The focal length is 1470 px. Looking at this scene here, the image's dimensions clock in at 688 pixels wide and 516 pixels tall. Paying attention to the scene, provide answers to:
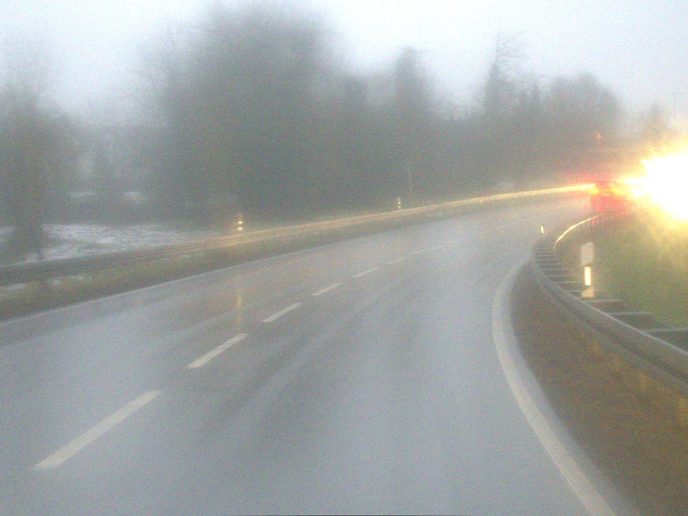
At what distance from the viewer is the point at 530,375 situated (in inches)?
594

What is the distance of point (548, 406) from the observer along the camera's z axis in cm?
1257

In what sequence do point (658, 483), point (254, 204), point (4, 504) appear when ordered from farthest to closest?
point (254, 204) > point (658, 483) > point (4, 504)

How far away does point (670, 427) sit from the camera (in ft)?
38.6

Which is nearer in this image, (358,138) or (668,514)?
(668,514)

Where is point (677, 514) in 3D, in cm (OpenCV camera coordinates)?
(190, 145, 840)

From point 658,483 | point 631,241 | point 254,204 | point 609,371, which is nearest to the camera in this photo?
point 658,483

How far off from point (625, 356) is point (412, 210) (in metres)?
49.0

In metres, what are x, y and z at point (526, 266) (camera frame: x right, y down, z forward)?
(1.84, 0.08, 14.90)

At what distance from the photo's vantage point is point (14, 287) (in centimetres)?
2302

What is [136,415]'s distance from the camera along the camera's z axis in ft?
38.4

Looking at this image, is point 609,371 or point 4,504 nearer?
point 4,504

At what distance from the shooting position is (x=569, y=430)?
10621 mm

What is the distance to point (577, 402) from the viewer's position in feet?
44.2

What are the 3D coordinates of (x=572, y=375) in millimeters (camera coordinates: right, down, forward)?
(2319, 1186, 14980)

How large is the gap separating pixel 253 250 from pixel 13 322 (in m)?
20.8

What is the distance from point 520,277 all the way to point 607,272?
0.87 meters

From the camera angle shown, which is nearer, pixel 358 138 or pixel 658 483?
pixel 658 483

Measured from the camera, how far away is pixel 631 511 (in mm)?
8103

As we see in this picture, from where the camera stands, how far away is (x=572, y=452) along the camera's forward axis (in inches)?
398

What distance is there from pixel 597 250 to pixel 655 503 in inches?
248

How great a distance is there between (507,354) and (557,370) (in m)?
2.47

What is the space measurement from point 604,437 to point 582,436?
18 centimetres
